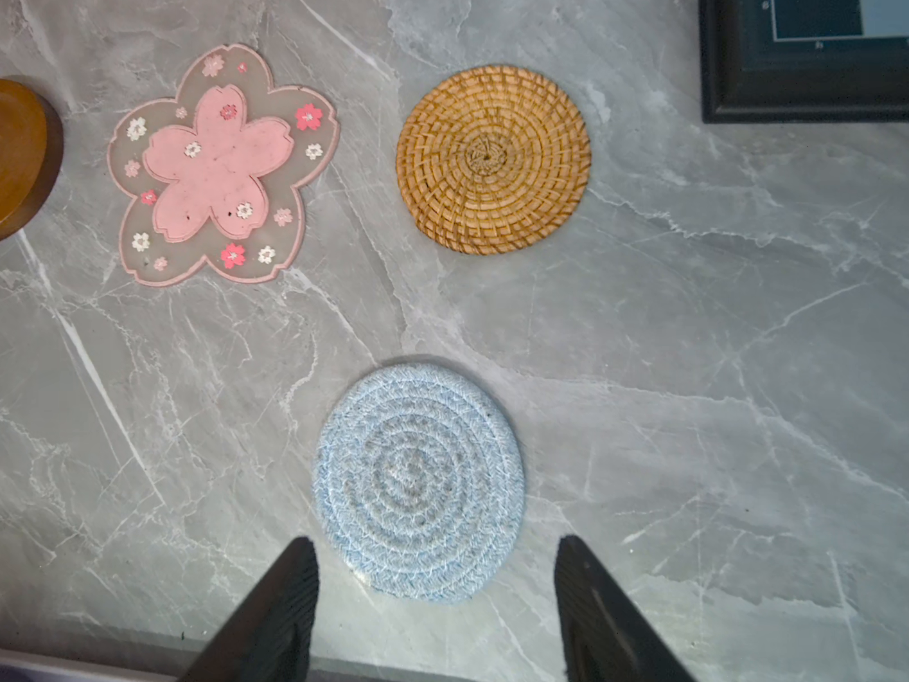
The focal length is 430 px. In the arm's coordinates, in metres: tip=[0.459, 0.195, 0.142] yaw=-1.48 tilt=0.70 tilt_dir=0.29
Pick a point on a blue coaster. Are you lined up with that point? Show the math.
Blue coaster: at (416, 479)
Spot straight below the gripper: (471, 478)
Error right in the picture ≈ -0.027 m
Error up in the picture ≈ -0.001 m
Picture right, in the arm's axes = (cos(yaw), sin(yaw)) = (cos(-1.48), sin(-1.48)) = (0.091, -0.996)
Picture up, in the arm's axes = (-sin(yaw), cos(yaw)) = (0.996, 0.091)
Move = error right · picture right + error up · picture up = -0.027 · (0.091, -0.996) + (-0.001) · (0.996, 0.091) = (-0.003, 0.027) m
Target = tip + move = (0.459, 0.195) + (-0.003, 0.027) = (0.456, 0.222) m
Length of the move = √((-0.003)² + 0.027²) = 0.027 m
Lined up (within 0.02 m)? 0.027 ≥ 0.02, so no
